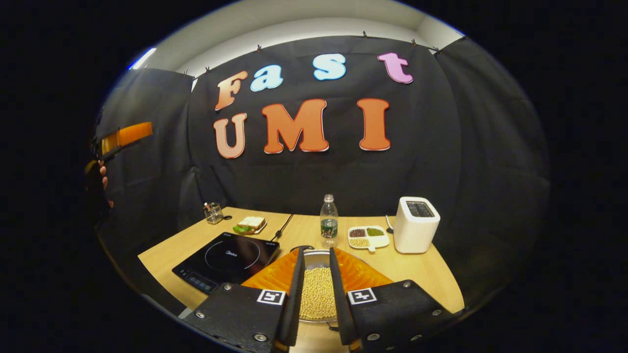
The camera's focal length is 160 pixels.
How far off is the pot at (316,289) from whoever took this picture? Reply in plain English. Measured from the camera, the pot at (316,289) is 292mm away.
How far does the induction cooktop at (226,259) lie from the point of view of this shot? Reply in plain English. In this image, the depth of the induction cooktop at (226,259) is roughly 358mm.
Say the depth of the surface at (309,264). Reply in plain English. The surface at (309,264) sits 383mm from the camera.
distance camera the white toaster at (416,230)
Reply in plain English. The range from the camera to the white toaster at (416,230) is 377mm.
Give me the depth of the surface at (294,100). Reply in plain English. The distance from the camera to the surface at (294,100) is 657mm.
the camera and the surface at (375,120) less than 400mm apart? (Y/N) N
